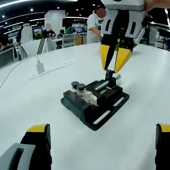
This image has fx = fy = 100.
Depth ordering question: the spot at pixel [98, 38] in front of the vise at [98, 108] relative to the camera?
no
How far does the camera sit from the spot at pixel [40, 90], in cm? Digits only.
33.0
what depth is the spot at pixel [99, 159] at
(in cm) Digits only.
12.8
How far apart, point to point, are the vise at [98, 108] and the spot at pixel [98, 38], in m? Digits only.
1.518
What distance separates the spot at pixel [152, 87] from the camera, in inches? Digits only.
11.6
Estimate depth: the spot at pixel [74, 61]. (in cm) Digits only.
59.8
